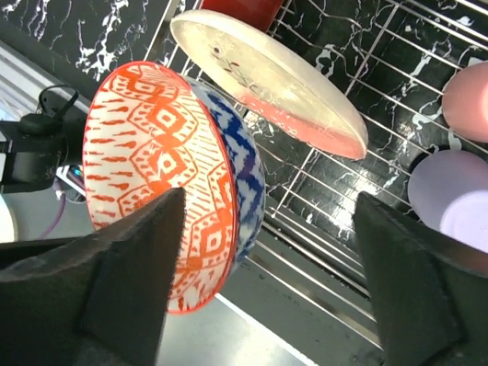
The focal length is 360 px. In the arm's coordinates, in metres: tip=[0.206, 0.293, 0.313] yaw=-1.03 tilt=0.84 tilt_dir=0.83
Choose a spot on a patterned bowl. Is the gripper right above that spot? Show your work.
Patterned bowl: pixel (244, 159)
Where the gripper would land: (265, 196)
Gap right in the picture ≈ -0.005 m
Gap up in the picture ≈ 0.016 m
Picture right, in the arm's axes = (cos(yaw), sin(yaw)) = (cos(-1.03), sin(-1.03)) = (0.515, -0.857)
Picture up, in the arm's axes = (-sin(yaw), cos(yaw)) = (0.857, 0.515)
Move = gap right × picture right + gap up × picture up = -0.005 × (0.515, -0.857) + 0.016 × (0.857, 0.515) = (0.011, 0.013) m
Target = tip + move = (0.206, 0.293) + (0.011, 0.013) = (0.217, 0.306) m
Distance to move = √(0.011² + 0.013²) = 0.017 m
Lined up (within 0.02 m)? 0.017 < 0.02, so yes
